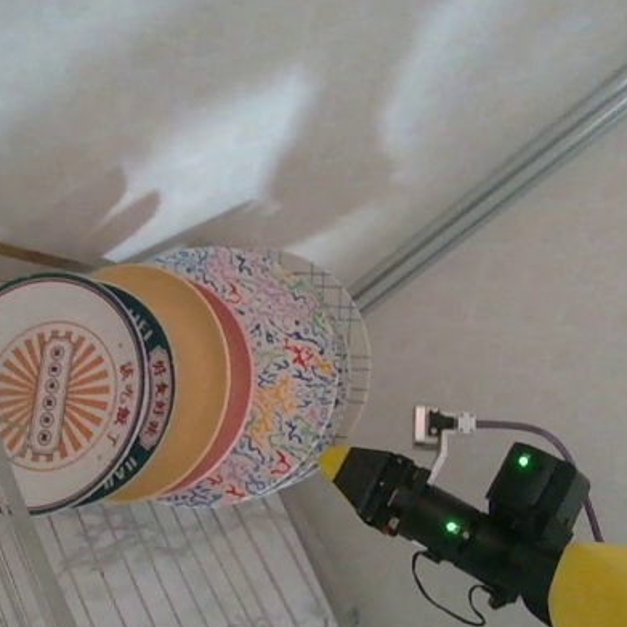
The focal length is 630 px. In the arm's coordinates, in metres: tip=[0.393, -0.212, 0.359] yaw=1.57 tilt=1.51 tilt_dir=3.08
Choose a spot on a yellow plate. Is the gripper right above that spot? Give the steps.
Yellow plate: at (188, 319)
Going straight down, the gripper lands: left of the image
Gap right in the image ≈ 0.089 m
Gap up in the image ≈ 0.374 m
Image right, in the arm's axes = (cos(yaw), sin(yaw)) = (cos(1.57), sin(1.57)) = (0.001, 1.000)
Image up, in the arm's axes = (-sin(yaw), cos(yaw)) = (-1.000, 0.001)
Move = gap right × image right + gap up × image up = 0.089 × (0.001, 1.000) + 0.374 × (-1.000, 0.001) = (-0.374, 0.089) m
Target = tip + move = (0.393, -0.212) + (-0.374, 0.089) = (0.019, -0.123) m
Distance to move = √((-0.374)² + 0.089²) = 0.384 m
Lined up (within 0.02 m)? 0.384 ≥ 0.02, so no
